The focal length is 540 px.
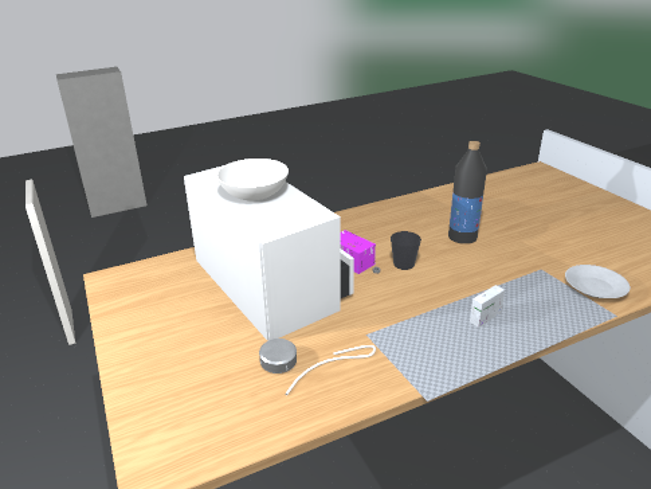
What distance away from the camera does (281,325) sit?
1311mm

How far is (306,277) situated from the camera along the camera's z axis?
1.291 m

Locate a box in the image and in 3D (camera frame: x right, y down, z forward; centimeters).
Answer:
(486, 305), at (38.5, 14.6, 133.4)

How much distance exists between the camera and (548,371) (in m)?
2.457

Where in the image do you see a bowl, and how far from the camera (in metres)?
(253, 176), 1.430 metres

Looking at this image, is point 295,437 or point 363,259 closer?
point 295,437

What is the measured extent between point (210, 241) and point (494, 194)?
1069mm

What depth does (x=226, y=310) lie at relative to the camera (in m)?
1.415

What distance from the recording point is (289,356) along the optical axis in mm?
1220

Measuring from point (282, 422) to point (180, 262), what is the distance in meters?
0.685

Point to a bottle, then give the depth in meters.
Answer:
(467, 196), 1.605 meters

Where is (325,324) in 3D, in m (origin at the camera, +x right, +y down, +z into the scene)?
(-0.001, 0.200, 1.368)

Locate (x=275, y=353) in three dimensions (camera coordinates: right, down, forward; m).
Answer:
(-0.113, 0.246, 1.227)

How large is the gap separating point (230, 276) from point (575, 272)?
93.6 cm

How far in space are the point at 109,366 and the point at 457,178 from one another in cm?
106.8

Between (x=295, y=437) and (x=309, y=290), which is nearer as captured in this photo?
(x=295, y=437)

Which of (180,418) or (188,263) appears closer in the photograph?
(180,418)

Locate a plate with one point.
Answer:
[597,281]

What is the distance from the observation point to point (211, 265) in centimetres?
151.1

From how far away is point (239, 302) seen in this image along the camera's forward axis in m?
1.405

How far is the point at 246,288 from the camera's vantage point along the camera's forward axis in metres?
1.329
